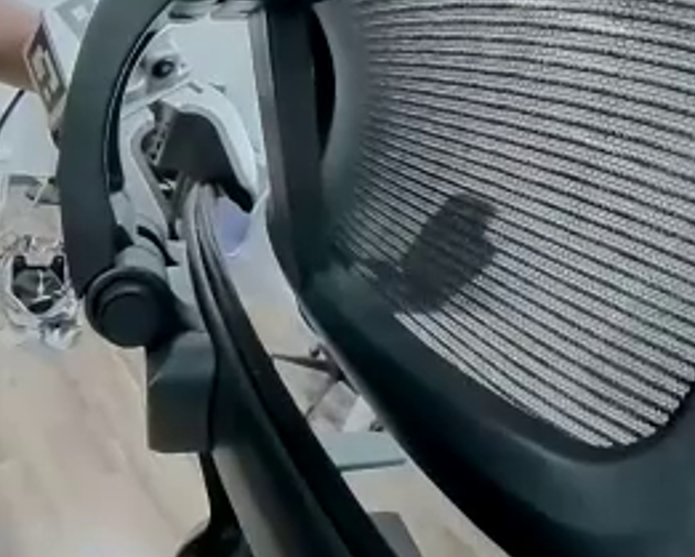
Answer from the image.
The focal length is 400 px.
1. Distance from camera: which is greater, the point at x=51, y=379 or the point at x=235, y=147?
point at x=51, y=379
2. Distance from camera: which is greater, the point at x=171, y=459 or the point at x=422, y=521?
point at x=422, y=521
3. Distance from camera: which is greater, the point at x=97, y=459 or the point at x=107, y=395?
point at x=107, y=395
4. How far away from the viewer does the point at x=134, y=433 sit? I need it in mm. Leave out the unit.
1170
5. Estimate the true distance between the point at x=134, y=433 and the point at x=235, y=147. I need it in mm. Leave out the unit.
1167
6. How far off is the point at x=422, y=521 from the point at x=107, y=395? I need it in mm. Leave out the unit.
1239
